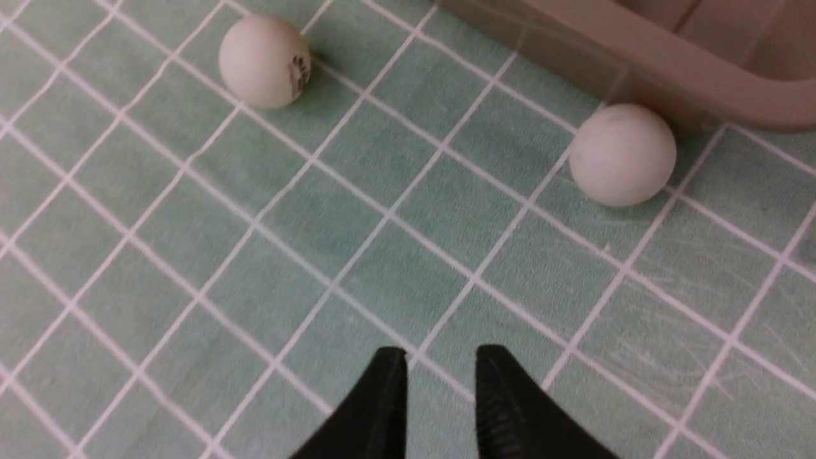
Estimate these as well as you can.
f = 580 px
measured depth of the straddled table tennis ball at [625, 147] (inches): 9
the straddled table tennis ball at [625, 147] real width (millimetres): 39
